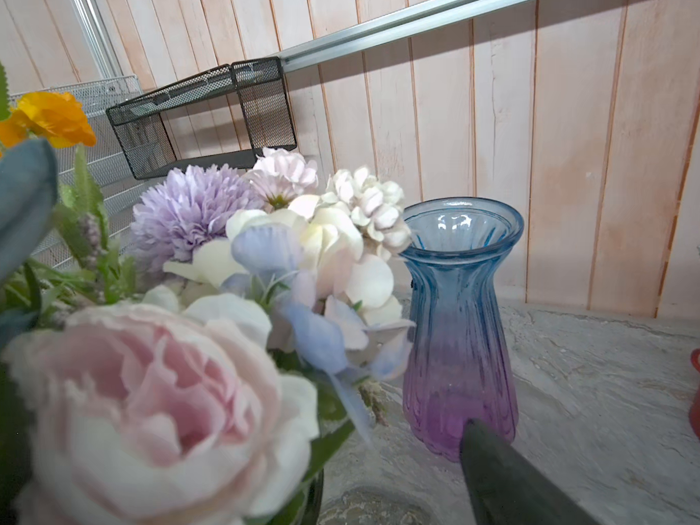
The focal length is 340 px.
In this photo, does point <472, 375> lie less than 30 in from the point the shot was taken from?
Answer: Yes.
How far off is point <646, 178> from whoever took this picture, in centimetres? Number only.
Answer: 45.2
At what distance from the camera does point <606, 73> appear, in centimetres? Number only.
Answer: 41.9
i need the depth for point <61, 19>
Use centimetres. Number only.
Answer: 57.9
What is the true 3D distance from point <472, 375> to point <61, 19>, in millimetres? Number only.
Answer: 916
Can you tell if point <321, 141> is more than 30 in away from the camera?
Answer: No.
